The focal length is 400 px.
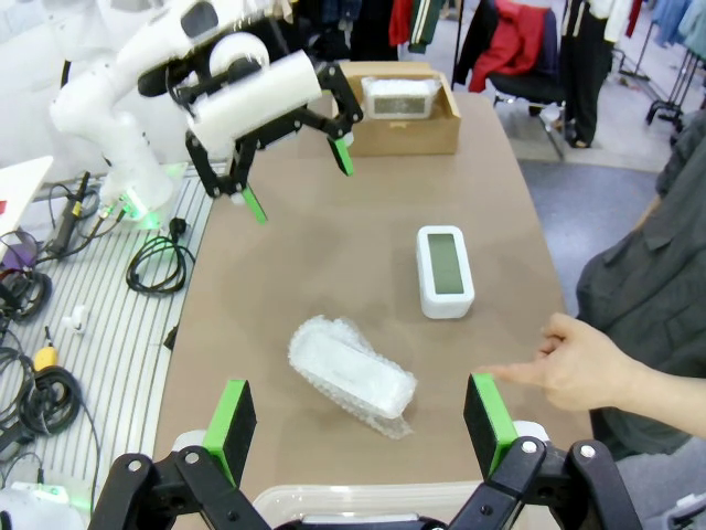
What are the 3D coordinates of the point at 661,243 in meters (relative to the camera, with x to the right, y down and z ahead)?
(0.438, -0.043, 0.454)

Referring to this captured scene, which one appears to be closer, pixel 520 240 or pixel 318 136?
pixel 520 240

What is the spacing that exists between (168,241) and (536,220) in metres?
0.746

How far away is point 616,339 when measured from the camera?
0.530 metres

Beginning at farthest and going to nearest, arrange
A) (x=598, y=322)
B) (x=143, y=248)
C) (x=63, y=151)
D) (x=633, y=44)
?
(x=633, y=44), (x=63, y=151), (x=143, y=248), (x=598, y=322)

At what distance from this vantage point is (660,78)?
2.827 m

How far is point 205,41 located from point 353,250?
1.480ft

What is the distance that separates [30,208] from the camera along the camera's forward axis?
104.9 centimetres

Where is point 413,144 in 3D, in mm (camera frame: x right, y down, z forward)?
(115, -253, 755)

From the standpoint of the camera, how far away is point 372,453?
46.4cm

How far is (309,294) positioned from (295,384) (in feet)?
0.470

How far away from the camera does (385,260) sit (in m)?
0.631

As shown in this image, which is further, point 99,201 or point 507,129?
point 507,129

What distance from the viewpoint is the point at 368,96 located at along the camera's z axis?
0.796 meters

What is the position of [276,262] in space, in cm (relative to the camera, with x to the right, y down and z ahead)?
(-12.6, -1.8, 63.9)

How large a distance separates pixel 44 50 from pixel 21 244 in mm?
1121

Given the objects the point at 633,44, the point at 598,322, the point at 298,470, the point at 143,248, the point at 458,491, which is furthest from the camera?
the point at 633,44

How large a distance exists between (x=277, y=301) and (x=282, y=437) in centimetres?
20.6

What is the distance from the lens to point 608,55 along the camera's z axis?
1713mm

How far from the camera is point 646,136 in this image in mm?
2303

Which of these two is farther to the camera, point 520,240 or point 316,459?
point 520,240

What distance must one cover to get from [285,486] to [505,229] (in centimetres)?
53.3

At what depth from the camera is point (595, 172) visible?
2.056 m
